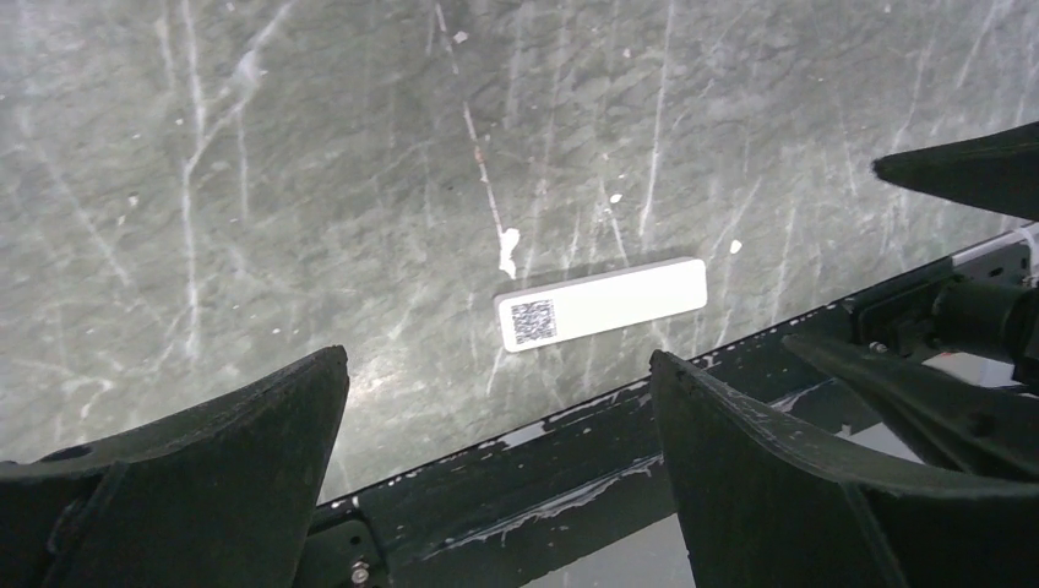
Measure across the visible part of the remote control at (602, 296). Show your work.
True size ≈ 3.8 cm
Endpoints: (597, 275), (610, 330)
Apparent size = sqrt((610 - 597)^2 + (330 - 275)^2) = 57 px
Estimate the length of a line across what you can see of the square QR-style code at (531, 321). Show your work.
True size ≈ 2.6 cm
Endpoints: (514, 325), (554, 318)
Apparent size = sqrt((554 - 514)^2 + (325 - 318)^2) = 41 px
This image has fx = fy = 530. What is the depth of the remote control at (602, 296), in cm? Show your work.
Depth = focal length * true size / apparent size = 530 * 3.8 / 57 = 35.3 cm
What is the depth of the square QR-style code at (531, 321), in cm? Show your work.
Depth = focal length * true size / apparent size = 530 * 2.6 / 41 = 33.6 cm
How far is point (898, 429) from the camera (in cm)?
19.6
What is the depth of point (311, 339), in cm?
32.3
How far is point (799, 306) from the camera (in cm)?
42.3
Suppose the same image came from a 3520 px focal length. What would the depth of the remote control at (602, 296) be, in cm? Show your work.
Depth = focal length * true size / apparent size = 3520 * 3.8 / 57 = 234.7 cm
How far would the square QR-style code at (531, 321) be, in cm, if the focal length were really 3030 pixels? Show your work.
Depth = focal length * true size / apparent size = 3030 * 2.6 / 41 = 192.1 cm
